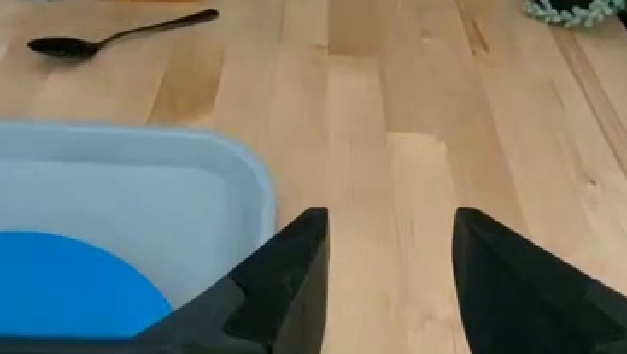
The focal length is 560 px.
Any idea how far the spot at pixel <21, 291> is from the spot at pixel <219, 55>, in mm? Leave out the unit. 269
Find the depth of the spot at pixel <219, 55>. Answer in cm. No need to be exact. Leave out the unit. 51
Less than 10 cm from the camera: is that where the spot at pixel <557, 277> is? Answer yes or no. Yes
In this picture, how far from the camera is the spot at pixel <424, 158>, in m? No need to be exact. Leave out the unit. 0.44
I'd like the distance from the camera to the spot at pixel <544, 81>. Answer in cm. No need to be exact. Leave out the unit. 52
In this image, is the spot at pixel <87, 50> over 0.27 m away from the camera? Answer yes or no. Yes
